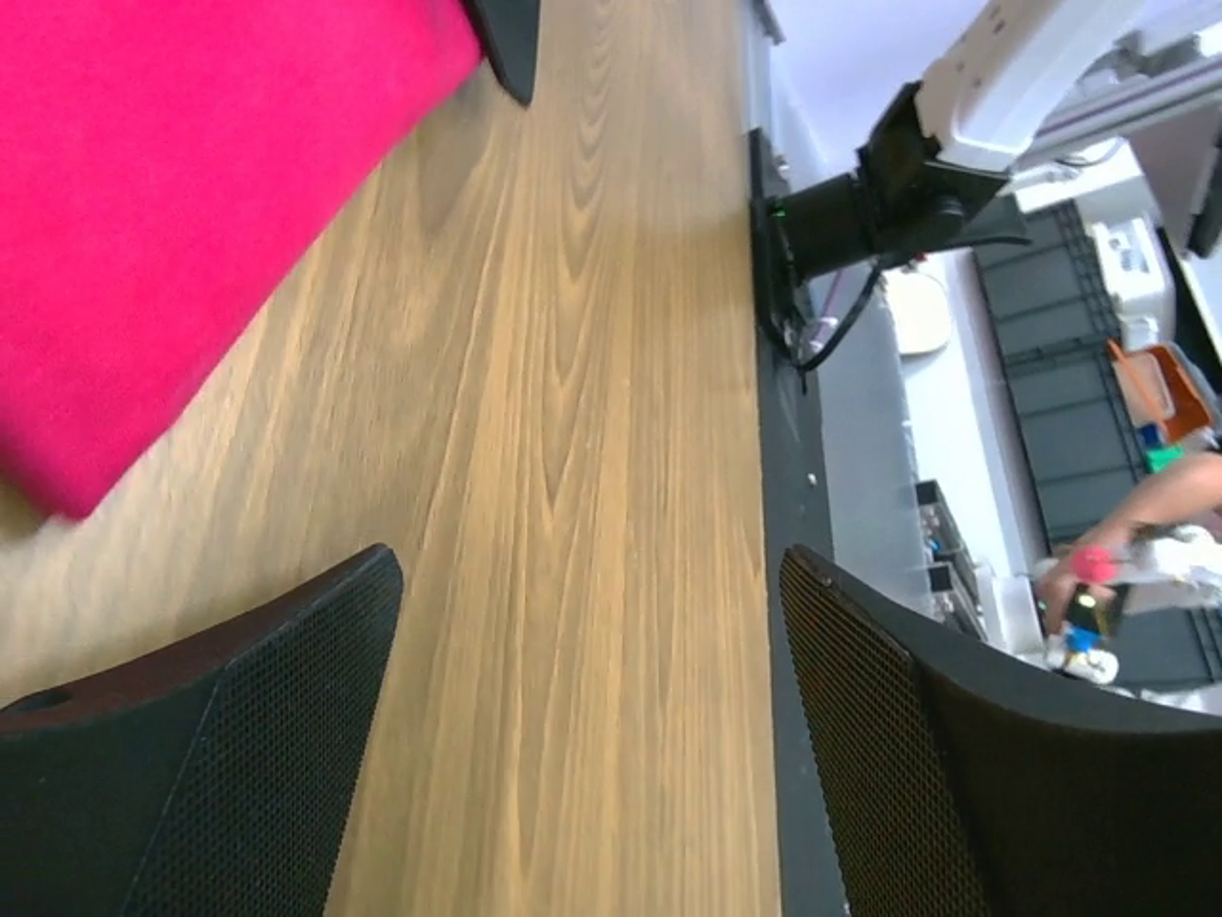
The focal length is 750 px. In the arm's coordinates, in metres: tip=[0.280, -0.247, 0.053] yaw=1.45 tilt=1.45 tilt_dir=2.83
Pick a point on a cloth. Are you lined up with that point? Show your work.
Cloth: at (184, 142)
Going straight down, the gripper lands at: (411, 589)
Gap right in the picture ~ -0.079 m
Gap up in the picture ~ 0.061 m
Picture right, in the arm's axes = (cos(yaw), sin(yaw)) = (cos(1.45), sin(1.45)) = (0.121, 0.993)
Picture up, in the arm's axes = (-sin(yaw), cos(yaw)) = (-0.993, 0.121)
Move = gap right * picture right + gap up * picture up = -0.079 * (0.121, 0.993) + 0.061 * (-0.993, 0.121) = (-0.070, -0.071) m
Goal = tip + move = (0.280, -0.247) + (-0.070, -0.071) = (0.210, -0.318) m
Length of the move = sqrt((-0.070)**2 + (-0.071)**2) = 0.100 m
Lined up (within 0.02 m)? 0.100 >= 0.02, so no
